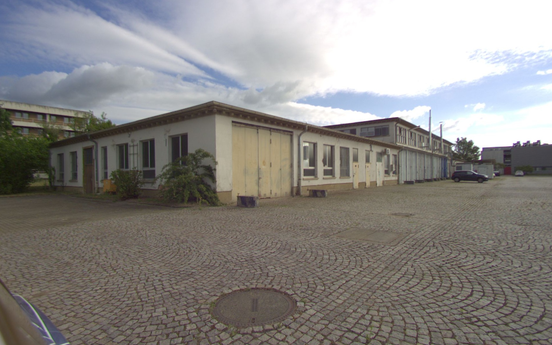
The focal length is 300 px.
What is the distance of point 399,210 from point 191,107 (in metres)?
9.34

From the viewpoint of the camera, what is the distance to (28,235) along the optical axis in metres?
7.25

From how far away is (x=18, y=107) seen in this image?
5976 cm

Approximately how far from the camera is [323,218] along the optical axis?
29.6ft

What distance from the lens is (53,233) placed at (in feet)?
24.1

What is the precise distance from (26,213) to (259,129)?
405 inches

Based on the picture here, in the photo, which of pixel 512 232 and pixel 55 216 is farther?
pixel 55 216

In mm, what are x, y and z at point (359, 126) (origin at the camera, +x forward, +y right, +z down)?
(35954, 10061, -5373)

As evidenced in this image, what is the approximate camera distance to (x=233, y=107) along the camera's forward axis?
12746 millimetres

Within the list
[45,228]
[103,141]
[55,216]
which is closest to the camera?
[45,228]

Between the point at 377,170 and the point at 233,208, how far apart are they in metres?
19.5

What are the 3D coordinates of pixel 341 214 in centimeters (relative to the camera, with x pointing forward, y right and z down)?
(1015, 225, 139)

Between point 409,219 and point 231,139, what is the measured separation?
26.4ft

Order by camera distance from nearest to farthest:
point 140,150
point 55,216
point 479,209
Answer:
1. point 55,216
2. point 479,209
3. point 140,150

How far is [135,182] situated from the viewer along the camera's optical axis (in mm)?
15052

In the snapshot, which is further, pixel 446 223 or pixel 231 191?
pixel 231 191

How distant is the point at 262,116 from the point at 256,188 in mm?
3489

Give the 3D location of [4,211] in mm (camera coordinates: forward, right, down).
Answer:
(12713, -11689, 1630)

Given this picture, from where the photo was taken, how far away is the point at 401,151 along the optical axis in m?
32.9

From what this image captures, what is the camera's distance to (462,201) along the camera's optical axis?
15239 millimetres

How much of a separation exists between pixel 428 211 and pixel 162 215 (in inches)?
381

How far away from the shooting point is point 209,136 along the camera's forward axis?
13.0 meters

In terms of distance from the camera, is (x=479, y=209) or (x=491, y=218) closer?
(x=491, y=218)
